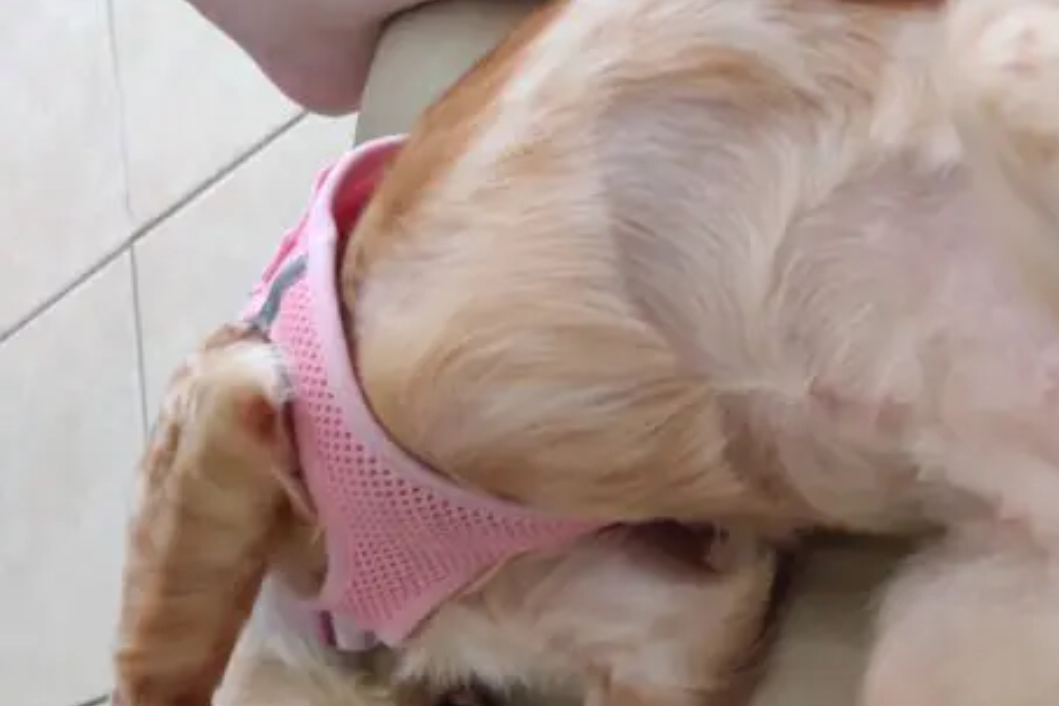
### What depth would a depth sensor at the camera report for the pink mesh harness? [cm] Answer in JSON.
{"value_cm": 102}

